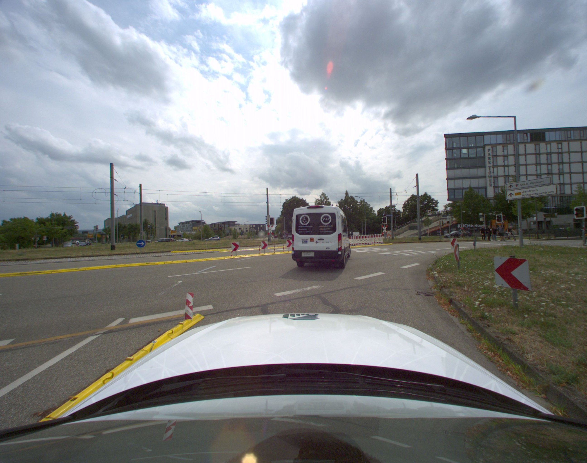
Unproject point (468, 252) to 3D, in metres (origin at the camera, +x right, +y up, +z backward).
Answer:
(9.03, -1.19, -11.60)

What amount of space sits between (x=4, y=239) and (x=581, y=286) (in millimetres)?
94331

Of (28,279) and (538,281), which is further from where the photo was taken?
(28,279)

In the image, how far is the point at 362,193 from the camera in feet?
101

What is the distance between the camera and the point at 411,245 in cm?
2106

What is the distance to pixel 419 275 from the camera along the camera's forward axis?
23.5 feet

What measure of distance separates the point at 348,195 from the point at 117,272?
54.9 m

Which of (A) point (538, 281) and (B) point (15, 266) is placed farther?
(B) point (15, 266)

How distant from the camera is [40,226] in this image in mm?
62831

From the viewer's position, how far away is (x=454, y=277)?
553 cm

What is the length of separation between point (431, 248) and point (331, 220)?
1342cm

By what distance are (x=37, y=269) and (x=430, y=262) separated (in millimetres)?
17537

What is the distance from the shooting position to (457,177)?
62495 mm

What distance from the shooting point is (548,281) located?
5365 millimetres

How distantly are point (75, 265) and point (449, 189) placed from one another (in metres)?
76.3

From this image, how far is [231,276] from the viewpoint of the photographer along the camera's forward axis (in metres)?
7.36

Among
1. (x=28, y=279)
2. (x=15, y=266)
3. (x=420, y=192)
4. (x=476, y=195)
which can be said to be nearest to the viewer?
(x=28, y=279)

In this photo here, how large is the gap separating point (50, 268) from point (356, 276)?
13.6 metres

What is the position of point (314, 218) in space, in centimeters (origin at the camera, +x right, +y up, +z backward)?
(62, 41, -814)

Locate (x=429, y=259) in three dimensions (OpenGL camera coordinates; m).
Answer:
(6.49, -1.43, -10.76)

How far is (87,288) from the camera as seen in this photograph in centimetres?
608

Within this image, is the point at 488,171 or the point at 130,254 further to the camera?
the point at 488,171

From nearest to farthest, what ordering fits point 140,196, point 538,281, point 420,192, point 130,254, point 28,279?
point 538,281 → point 28,279 → point 130,254 → point 420,192 → point 140,196
